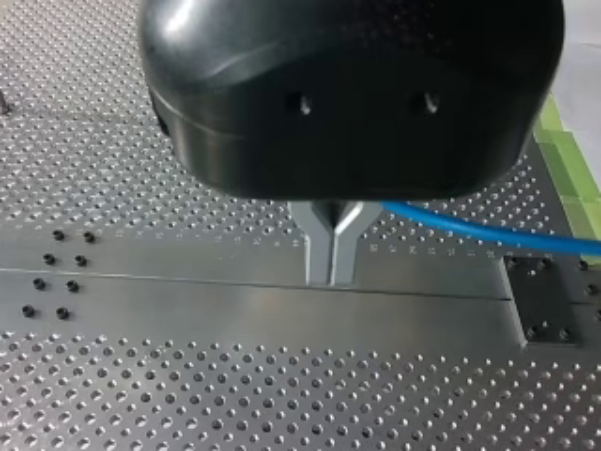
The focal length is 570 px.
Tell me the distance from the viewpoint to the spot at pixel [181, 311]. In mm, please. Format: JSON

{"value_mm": 518}

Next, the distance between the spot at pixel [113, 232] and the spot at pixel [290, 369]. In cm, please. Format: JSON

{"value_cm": 23.2}

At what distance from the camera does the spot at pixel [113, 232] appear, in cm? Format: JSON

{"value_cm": 57.5}

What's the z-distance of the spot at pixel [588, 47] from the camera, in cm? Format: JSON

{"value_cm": 89.1}

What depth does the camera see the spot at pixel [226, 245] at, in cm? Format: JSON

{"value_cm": 57.4}

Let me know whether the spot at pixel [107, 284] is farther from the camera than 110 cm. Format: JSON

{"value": false}

